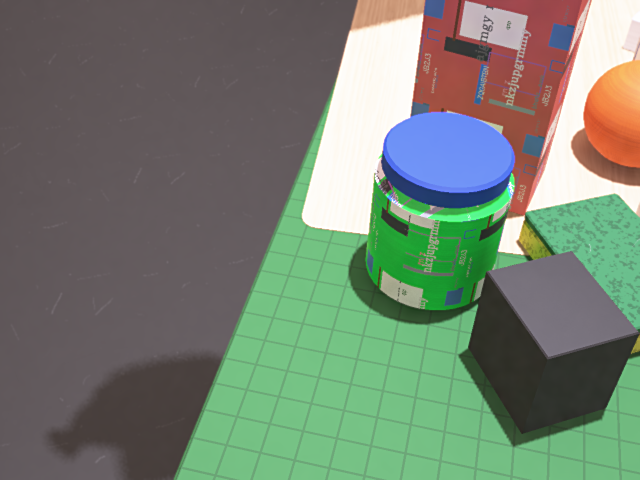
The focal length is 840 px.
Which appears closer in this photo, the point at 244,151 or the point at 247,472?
the point at 247,472

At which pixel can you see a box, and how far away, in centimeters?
[550, 340], 42.4 centimeters

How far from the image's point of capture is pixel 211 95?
2048mm

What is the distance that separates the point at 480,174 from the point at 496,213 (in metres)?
0.026

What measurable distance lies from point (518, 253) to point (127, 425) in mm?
943

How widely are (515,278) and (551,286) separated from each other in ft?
0.064

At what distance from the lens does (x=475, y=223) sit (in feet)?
1.546

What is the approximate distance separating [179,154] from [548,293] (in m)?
1.504

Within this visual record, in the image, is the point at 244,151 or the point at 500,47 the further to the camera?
the point at 244,151

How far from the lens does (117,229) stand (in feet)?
5.526

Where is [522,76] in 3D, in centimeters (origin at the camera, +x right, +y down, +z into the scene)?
(12.7, -10.3, 52.7)

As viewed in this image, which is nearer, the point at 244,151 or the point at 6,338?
the point at 6,338

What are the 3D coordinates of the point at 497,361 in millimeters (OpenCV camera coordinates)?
(99, 68, 470)

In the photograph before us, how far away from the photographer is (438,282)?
500mm

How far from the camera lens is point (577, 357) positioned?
425 millimetres

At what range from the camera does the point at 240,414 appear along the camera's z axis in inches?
18.26

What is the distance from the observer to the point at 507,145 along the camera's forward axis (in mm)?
487

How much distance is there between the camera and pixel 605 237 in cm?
54.1
